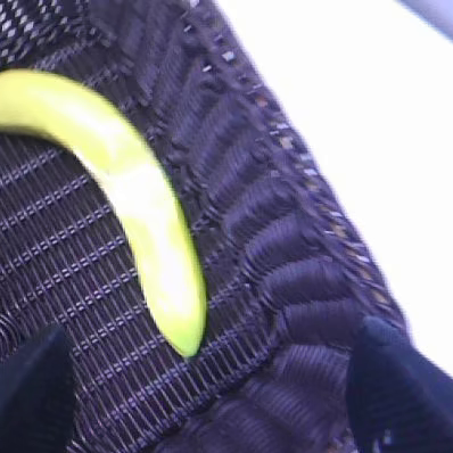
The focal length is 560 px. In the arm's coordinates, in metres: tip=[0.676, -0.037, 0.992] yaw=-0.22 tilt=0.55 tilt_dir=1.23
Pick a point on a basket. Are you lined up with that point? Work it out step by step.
Basket: pixel (298, 227)
Where the gripper would land: (183, 340)
Gap right in the image ~ 0.055 m
Gap up in the image ~ 0.056 m
Image right, in the arm's axes = (cos(yaw), sin(yaw)) = (cos(-0.22), sin(-0.22)) = (0.976, -0.218)
Image up, in the arm's axes = (-sin(yaw), cos(yaw)) = (0.218, 0.976)
Move = gap right * image right + gap up * image up = 0.055 * (0.976, -0.218) + 0.056 * (0.218, 0.976) = (0.066, 0.043) m
Target = tip + move = (0.676, -0.037) + (0.066, 0.043) = (0.742, 0.006) m
Length of the move = sqrt(0.066**2 + 0.043**2) = 0.079 m
Lined up (within 0.02 m)? 0.079 >= 0.02, so no
